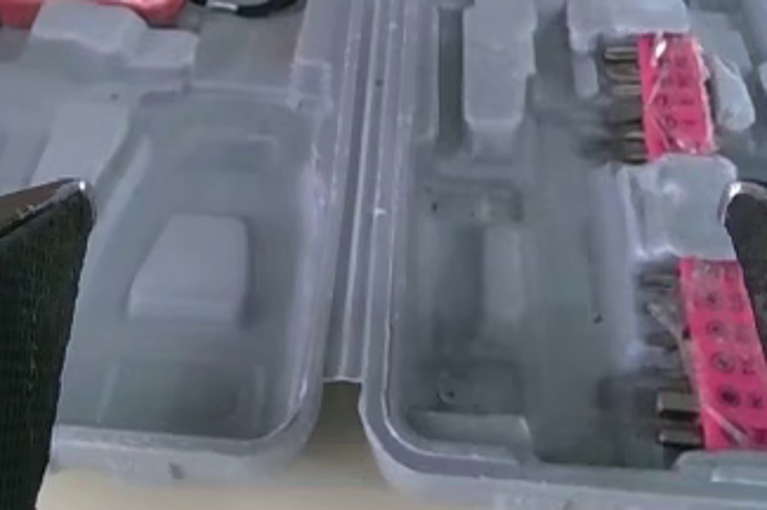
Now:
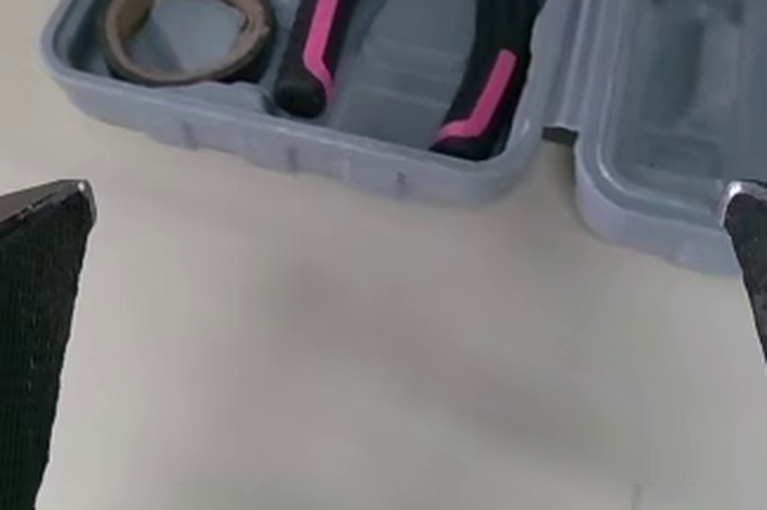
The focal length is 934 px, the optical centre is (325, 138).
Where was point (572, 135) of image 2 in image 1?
[355, 390]
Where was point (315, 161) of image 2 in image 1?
[74, 463]
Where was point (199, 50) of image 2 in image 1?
out of view
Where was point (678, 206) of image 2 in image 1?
[478, 459]
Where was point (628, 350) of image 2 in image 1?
out of view
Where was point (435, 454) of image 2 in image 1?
out of view
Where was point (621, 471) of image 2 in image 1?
out of view
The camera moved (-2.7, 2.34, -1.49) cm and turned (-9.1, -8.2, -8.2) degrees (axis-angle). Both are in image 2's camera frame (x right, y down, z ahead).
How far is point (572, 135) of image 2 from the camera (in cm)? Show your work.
Match in image 1: (355, 390)
Lens distortion: small
With the camera's turn undone = (355, 390) rotated by (9.1, 8.2, 8.2) degrees = (462, 250)
Parallax in y = 250 - 135 = 115 px
Pixels from centre = 250 - 138 = 112 px
Depth = (focal length * move down - pixels from centre * move ahead) / parallax = (934 * 2.34 - 112 * (-1.49)) / 115 = (2185.56 - (-166.88)) / 115 = 2352.44 / 115 = 20.5 cm
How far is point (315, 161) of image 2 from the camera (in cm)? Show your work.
Match in image 1: (74, 463)
Lens distortion: small
With the camera's turn undone = (74, 463) rotated by (9.1, 8.2, 8.2) degrees = (189, 271)
Parallax in x = 189 - 315 = -126 px
Pixels from centre = 189 - 325 = -136 px
Depth = (focal length * move right - pixels from centre * move ahead) / parallax = (934 * (-2.7) - (-136) * (-1.49)) / (-126) = (-2521.8 - 202.64) / (-126) = -2724.44 / (-126) = 21.6 cm
